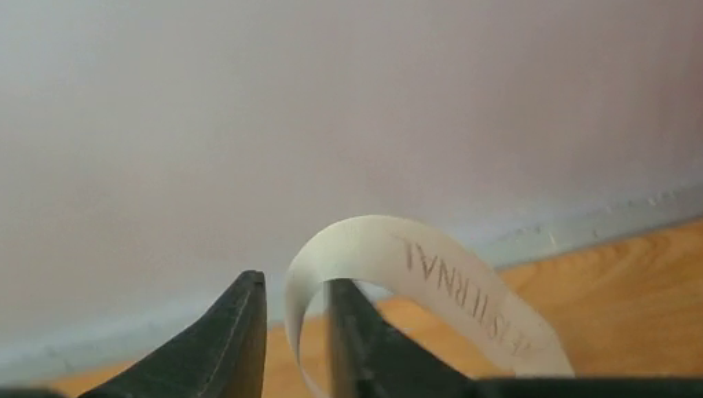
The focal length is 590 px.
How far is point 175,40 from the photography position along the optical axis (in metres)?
0.258

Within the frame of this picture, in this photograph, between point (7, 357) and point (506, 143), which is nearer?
point (506, 143)

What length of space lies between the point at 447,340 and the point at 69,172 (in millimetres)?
227

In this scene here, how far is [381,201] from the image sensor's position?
347 millimetres

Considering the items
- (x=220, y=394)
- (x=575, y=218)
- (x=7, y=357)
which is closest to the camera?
(x=220, y=394)

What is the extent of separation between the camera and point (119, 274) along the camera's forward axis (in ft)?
1.196

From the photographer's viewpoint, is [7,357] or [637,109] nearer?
[637,109]

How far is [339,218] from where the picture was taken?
0.351 metres

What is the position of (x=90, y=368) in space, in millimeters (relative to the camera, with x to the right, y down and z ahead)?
(-182, 118, 392)

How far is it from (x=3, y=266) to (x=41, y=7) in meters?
0.184

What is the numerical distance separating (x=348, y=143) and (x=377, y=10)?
0.075 metres

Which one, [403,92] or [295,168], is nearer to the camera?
[403,92]

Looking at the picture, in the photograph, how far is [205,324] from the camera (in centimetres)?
10.3

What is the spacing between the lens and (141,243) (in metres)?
0.346

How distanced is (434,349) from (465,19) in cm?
17.8

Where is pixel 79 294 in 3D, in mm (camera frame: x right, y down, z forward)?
(-180, 63, 373)

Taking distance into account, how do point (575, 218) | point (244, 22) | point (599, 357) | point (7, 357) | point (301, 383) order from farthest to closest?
point (7, 357), point (575, 218), point (301, 383), point (599, 357), point (244, 22)

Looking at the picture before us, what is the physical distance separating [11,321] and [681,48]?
0.432m

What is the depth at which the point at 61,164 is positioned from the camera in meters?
0.297

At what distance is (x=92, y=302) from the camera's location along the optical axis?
15.00 inches

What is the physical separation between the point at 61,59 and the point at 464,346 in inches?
9.96

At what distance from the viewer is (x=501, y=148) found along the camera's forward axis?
12.95 inches

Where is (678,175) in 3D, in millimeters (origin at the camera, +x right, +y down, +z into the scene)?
(190, -13, 360)
